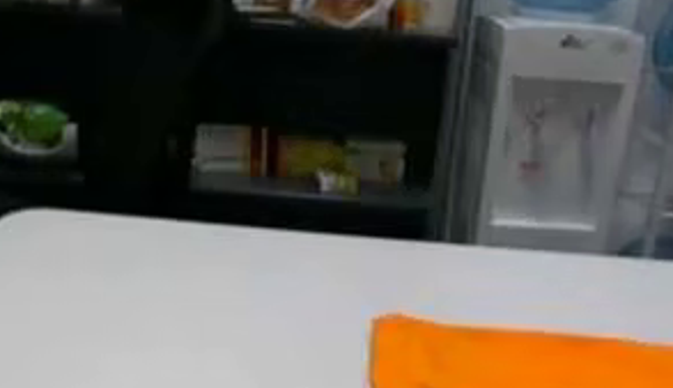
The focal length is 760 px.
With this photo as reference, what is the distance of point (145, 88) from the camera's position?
50.23 inches

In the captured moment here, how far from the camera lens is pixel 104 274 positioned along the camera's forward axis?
494 millimetres

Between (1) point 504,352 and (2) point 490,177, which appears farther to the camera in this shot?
(2) point 490,177

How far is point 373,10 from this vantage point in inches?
62.00

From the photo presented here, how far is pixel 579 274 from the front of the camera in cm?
55.3

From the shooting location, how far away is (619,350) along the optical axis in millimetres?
437

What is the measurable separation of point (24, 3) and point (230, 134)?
54.1cm

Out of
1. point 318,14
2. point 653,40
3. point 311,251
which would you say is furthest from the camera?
point 653,40

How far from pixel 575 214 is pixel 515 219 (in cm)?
13.5

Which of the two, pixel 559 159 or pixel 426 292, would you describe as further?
pixel 559 159

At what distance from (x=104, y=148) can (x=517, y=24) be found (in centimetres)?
86.0

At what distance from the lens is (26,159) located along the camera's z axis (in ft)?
5.605

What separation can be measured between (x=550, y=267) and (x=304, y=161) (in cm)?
135.4

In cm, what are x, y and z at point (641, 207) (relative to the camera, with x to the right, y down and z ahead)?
(77.4, 3.6, 191.6)

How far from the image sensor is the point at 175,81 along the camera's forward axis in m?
1.182

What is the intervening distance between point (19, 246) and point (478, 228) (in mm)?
1259

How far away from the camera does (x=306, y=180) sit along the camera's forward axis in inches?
72.40

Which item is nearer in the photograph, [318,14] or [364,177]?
[318,14]

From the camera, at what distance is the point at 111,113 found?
1.376 metres

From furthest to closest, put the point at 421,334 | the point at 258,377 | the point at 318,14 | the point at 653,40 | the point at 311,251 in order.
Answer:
the point at 653,40
the point at 318,14
the point at 311,251
the point at 421,334
the point at 258,377

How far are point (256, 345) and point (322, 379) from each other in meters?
0.050

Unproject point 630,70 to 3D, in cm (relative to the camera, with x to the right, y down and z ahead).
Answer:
(60.3, -25.3, 156.8)

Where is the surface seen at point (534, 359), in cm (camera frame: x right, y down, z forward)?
(11.0, 9.3, 41.8)
